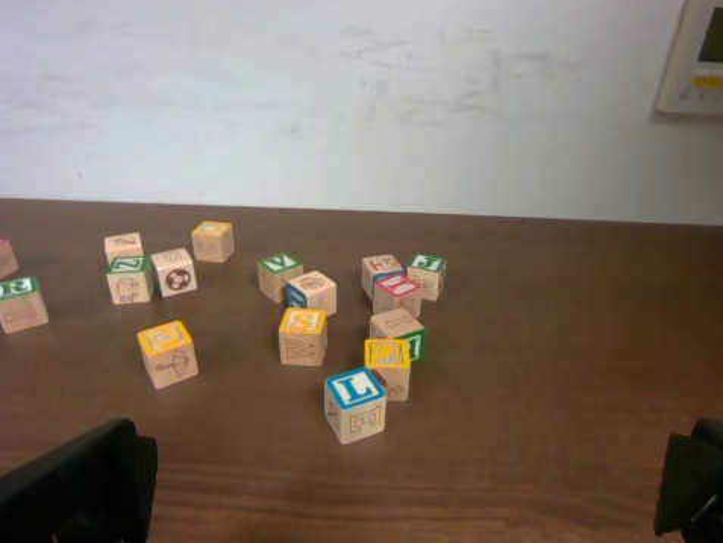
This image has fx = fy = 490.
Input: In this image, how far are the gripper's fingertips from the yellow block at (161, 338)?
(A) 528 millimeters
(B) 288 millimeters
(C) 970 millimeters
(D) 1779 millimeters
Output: (B) 288 millimeters
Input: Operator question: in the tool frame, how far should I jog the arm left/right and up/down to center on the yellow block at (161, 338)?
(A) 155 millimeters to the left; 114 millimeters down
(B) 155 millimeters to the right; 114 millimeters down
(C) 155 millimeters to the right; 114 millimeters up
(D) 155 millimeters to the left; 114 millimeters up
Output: (A) 155 millimeters to the left; 114 millimeters down
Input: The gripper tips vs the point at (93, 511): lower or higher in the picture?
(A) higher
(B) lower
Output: (A) higher
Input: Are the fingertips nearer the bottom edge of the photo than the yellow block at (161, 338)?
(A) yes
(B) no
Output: (A) yes
